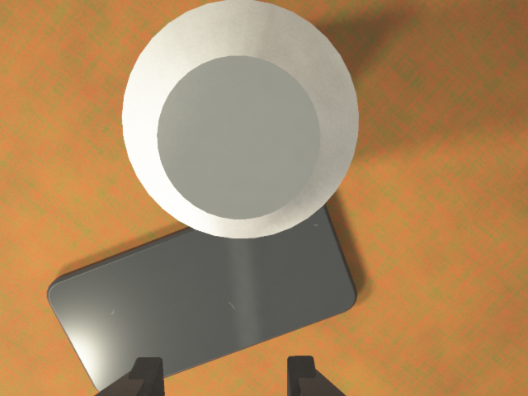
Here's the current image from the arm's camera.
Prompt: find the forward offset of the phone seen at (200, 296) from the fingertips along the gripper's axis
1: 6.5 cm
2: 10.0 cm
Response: 2: 10.0 cm

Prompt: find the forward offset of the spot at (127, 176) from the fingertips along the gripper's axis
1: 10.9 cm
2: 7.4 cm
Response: 1: 10.9 cm

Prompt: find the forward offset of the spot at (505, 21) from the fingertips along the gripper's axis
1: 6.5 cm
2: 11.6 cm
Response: 2: 11.6 cm

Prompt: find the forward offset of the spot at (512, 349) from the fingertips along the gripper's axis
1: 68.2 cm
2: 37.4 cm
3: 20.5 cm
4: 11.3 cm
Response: 4: 11.3 cm

